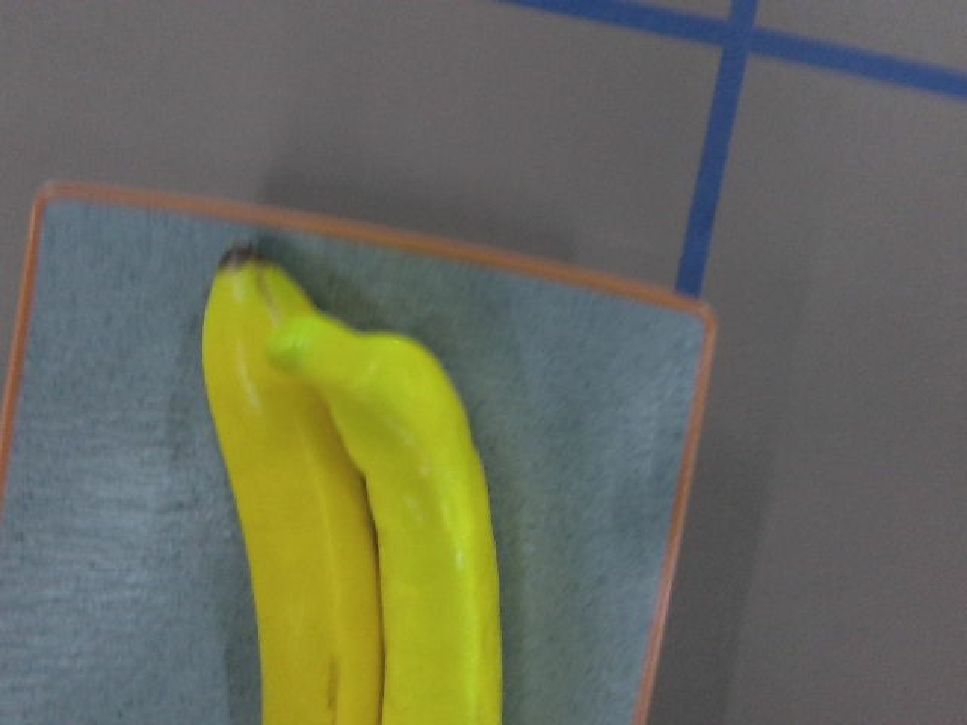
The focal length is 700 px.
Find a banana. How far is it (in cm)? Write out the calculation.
Pixel: (296, 484)
Edge pixels: (236, 498), (359, 477)
Apparent size = √((359 - 236)² + (498 - 477)²) = 125 px
Physical size ≈ 3.7 cm
Depth = focal length · physical size / apparent size = 700 · 3.7 / 125 = 20.7 cm
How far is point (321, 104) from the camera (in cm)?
26.2
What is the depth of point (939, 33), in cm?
26.6
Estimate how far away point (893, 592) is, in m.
0.275
